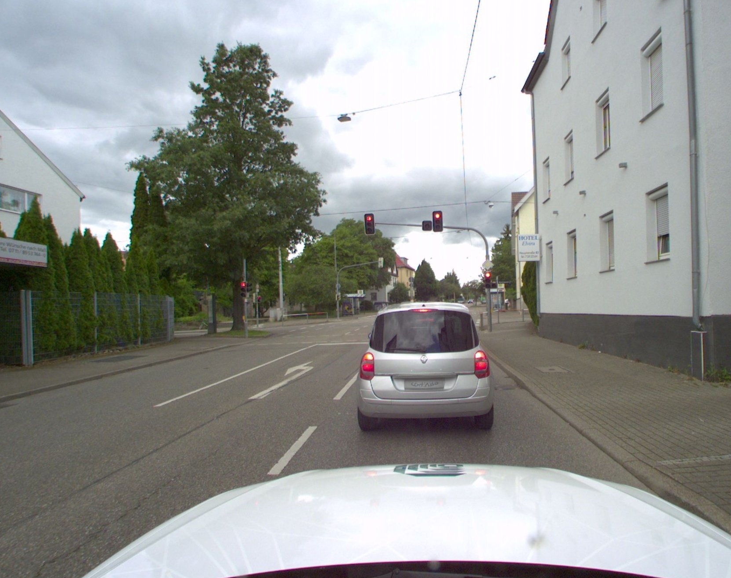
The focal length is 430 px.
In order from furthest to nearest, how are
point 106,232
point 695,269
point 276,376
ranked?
point 106,232
point 276,376
point 695,269

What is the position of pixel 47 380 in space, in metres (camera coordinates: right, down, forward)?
(-7.41, 2.16, 11.21)

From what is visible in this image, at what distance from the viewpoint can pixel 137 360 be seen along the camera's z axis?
14.5 metres

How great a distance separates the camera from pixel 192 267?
24.0 metres

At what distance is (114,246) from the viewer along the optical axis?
17629mm

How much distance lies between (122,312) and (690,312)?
18188 millimetres

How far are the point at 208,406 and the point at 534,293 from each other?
1297 centimetres

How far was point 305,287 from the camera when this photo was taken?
171 ft

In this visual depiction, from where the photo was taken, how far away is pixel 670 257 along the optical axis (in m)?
7.28

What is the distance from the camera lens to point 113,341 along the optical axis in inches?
666

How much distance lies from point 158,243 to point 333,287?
26070 mm

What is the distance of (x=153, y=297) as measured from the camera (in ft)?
65.2

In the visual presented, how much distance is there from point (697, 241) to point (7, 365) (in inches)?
687

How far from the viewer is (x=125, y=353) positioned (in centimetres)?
1664

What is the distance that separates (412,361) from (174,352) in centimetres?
1415

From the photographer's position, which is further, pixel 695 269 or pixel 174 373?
pixel 174 373

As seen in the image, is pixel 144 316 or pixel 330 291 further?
pixel 330 291

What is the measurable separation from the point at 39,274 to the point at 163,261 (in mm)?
9215

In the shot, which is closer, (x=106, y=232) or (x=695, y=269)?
(x=695, y=269)

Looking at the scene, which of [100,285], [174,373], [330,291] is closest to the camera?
[174,373]

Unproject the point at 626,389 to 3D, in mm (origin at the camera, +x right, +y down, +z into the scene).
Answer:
(4146, 1567, 6185)

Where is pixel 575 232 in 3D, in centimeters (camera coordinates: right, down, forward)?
(631, -166, 1201)

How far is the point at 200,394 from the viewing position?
8294mm
